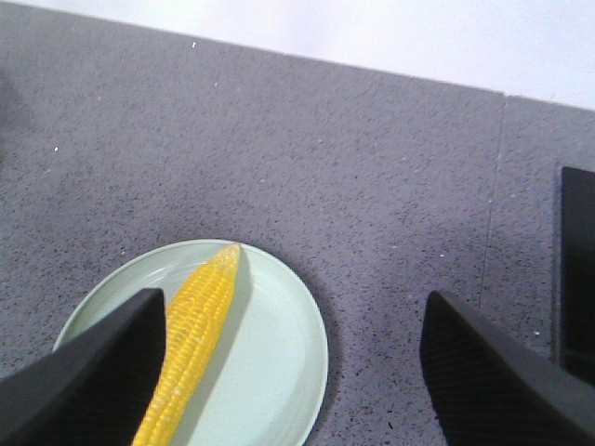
Best lateral move for the gripper to line up with the cob at [197, 311]: left.
The sideways direction that takes the gripper away from the green plate at [258, 394] is right.
In this shot, the vertical image direction of the green plate at [258, 394] with respect to the cob at [197, 311] is down.
